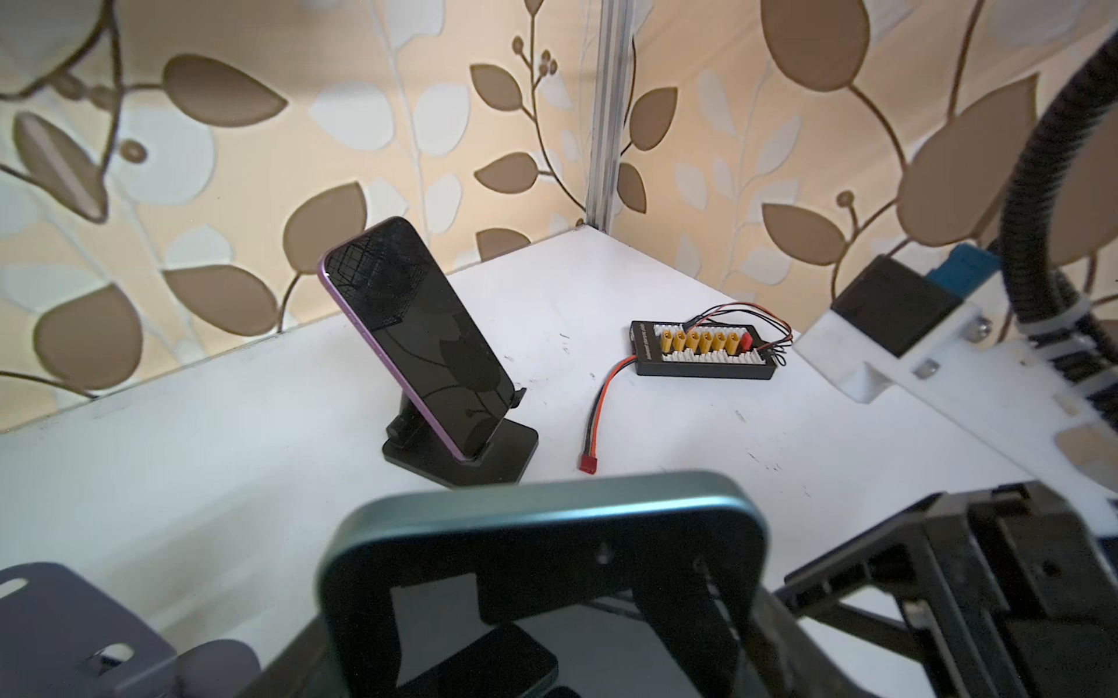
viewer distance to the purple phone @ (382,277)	23.2 centimeters
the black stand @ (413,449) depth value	31.9 centimeters
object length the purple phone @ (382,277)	14.5 centimeters
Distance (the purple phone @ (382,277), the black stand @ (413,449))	14.6 centimeters
